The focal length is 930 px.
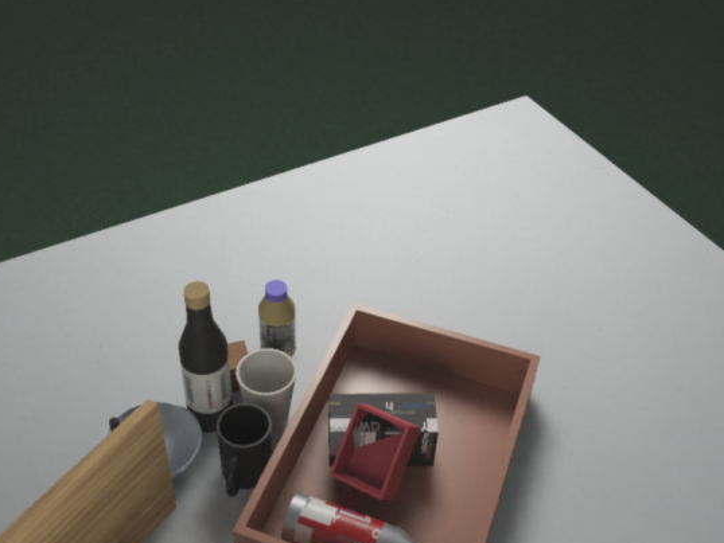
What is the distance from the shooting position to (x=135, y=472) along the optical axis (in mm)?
1000

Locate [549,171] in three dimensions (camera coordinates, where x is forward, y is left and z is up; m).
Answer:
(1.639, -0.326, 0.174)

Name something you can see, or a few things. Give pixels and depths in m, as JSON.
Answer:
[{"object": "mug", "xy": [244, 458], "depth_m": 1.102}, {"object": "bottle", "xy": [357, 540], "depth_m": 1.038}, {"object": "tray", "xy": [374, 457], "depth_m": 1.134}, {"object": "cup", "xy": [268, 378], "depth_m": 1.223}]

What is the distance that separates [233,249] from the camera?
146.3cm

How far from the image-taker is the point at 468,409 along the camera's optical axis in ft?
4.093

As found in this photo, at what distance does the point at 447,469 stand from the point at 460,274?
1.185 ft

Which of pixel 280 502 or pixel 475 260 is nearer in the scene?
pixel 280 502

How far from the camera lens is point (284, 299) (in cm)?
123.4

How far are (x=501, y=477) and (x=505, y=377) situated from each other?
0.655ft

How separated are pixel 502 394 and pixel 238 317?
39.1cm

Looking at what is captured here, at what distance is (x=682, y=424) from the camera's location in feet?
4.099

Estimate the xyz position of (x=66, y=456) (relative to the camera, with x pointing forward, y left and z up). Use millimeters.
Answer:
(1167, 376, -236)

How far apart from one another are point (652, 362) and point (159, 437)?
27.61 inches

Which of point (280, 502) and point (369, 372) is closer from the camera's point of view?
point (280, 502)

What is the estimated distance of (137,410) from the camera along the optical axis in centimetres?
97.3

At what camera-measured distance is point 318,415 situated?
1.221 m

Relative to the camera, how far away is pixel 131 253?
1447 mm
